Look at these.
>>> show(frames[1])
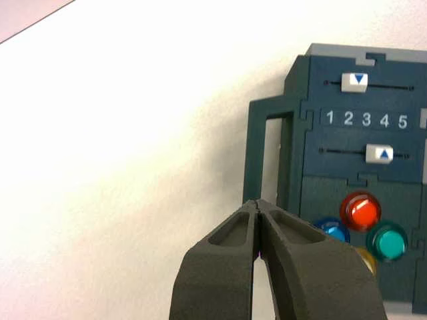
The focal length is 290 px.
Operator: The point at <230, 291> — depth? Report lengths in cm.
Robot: 6.9 centimeters.
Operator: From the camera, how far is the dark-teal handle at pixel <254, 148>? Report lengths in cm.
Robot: 23.6 centimeters.
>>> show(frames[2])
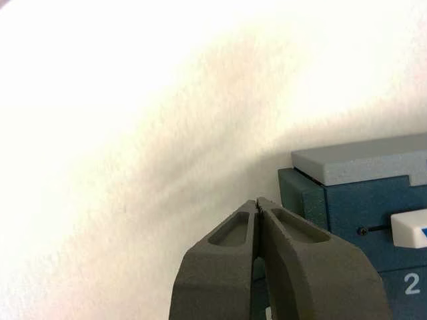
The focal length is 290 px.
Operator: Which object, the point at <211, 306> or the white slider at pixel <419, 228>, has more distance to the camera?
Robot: The white slider at pixel <419, 228>.
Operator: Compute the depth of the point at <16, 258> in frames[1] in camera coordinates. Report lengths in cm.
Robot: 34.7 centimeters.
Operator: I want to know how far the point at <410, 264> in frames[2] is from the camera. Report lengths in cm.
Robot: 11.8 centimeters.
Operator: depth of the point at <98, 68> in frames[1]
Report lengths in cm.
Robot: 34.0 centimeters.
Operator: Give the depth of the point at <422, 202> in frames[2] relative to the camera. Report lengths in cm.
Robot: 11.5 centimeters.
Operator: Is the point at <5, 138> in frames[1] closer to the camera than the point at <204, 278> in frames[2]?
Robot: No.
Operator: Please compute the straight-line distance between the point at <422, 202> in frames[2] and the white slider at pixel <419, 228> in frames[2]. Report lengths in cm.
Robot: 1.7 centimeters.
